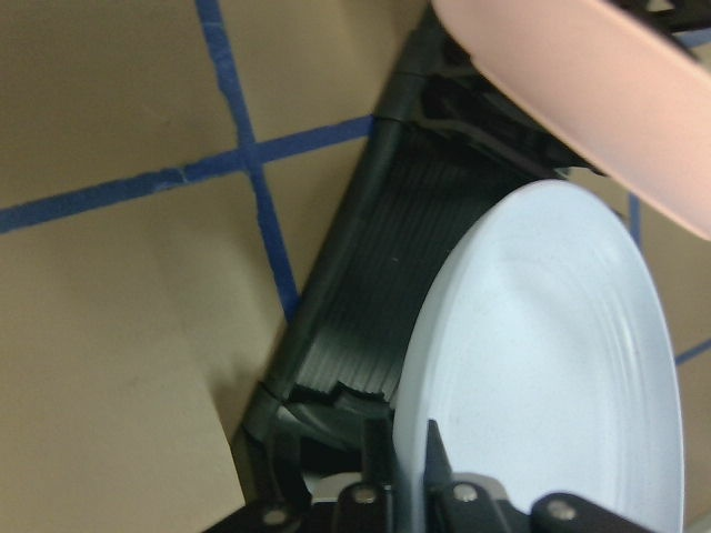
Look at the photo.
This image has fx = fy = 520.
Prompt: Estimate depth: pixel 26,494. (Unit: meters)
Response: That's 0.247 m.

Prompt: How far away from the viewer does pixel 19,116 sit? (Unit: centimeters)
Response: It's 20.7 cm away.

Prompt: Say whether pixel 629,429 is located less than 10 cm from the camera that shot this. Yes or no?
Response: no

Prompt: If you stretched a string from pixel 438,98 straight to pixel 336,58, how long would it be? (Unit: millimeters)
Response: Best guess: 53 mm.

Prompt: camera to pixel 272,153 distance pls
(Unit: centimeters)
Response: It's 25.0 cm away.

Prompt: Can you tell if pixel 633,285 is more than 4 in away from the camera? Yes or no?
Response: yes

